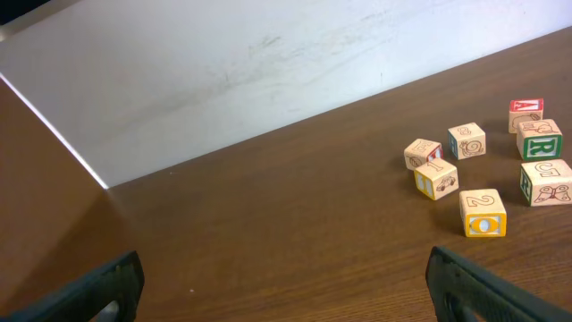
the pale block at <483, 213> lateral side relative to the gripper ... right
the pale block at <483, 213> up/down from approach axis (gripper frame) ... 0.073 m down
